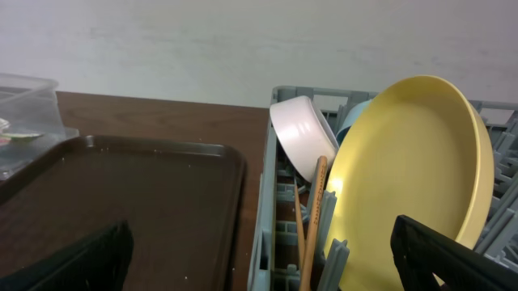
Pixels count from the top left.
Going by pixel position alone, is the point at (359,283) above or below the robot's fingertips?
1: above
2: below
2: below

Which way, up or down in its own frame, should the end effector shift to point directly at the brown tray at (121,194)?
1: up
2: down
2: down

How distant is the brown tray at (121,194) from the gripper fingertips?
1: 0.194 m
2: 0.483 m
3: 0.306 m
3: 0.306 m

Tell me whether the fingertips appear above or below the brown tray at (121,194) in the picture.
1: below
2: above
1: below

